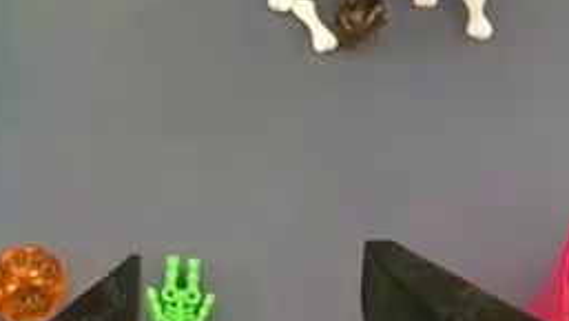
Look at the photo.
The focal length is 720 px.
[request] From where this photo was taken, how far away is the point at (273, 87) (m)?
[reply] 0.265 m
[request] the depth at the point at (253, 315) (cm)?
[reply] 21.6 cm
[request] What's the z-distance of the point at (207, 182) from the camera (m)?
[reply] 0.237 m
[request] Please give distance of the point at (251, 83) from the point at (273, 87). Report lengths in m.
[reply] 0.008 m
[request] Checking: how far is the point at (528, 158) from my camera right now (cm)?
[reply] 27.1 cm
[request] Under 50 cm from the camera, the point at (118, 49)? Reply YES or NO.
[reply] YES
